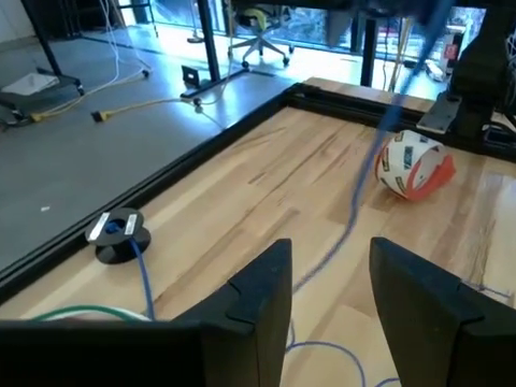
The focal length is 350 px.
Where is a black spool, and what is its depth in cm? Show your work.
Position in the image: (117, 227)
Edges: (106, 211), (131, 259)
Span in pixels = sqrt((131 - 106)^2 + (259 - 211)^2) = 54 px
Physical span: about 7.1 cm
Depth = focal length * physical span / span in pixels = 350 * 7.1 / 54 = 46.0 cm
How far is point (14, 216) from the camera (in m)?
1.765
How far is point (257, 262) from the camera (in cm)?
8.6
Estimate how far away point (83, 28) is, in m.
3.964
